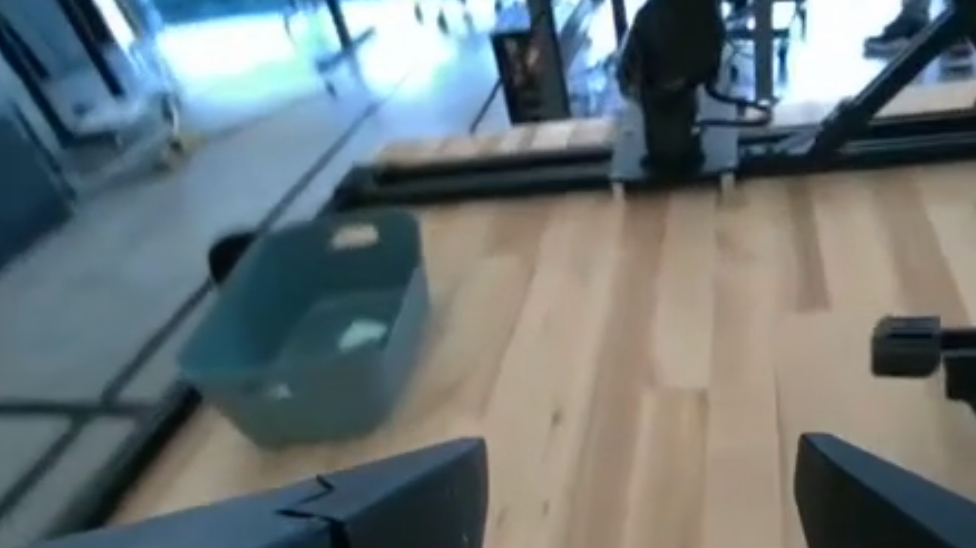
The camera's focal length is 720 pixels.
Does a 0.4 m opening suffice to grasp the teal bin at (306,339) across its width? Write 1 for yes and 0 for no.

1

